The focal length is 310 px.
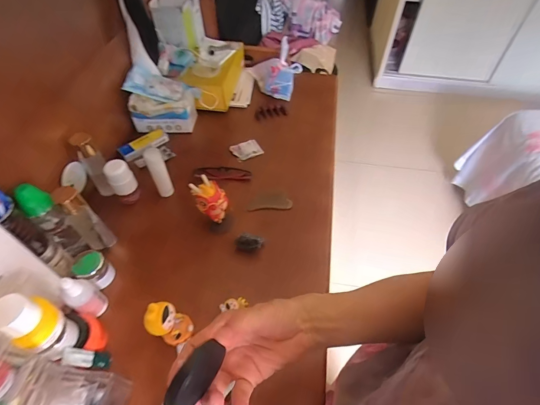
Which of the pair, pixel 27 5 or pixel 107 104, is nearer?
pixel 27 5

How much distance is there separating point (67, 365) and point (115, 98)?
0.628 meters

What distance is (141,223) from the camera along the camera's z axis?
0.644 metres

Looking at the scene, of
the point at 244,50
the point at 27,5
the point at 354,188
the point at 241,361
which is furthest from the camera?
the point at 354,188

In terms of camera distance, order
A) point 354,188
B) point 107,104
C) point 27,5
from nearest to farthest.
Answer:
point 27,5 → point 107,104 → point 354,188

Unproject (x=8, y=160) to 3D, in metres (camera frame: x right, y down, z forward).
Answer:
(-0.494, -0.080, 0.594)

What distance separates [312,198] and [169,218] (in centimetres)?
42.3

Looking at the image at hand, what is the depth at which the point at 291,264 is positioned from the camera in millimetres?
667

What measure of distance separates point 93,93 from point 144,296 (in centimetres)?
50.2

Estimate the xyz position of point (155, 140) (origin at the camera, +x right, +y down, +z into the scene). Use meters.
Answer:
(-0.316, -0.171, 0.866)

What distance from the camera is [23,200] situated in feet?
1.766

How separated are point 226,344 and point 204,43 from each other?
102.8cm

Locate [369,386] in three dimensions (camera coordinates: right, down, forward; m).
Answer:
(0.121, 0.224, 0.383)

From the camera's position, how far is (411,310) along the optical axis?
0.367 meters

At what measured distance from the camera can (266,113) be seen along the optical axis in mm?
939

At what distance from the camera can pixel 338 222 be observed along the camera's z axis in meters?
1.880

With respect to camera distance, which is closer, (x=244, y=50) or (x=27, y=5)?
(x=27, y=5)

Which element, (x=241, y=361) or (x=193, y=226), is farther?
(x=193, y=226)

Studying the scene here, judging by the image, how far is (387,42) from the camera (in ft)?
6.793

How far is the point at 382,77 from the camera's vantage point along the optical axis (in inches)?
96.27

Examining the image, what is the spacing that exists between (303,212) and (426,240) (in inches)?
56.69

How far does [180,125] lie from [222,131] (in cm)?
11.7

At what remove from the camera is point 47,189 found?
0.641 metres
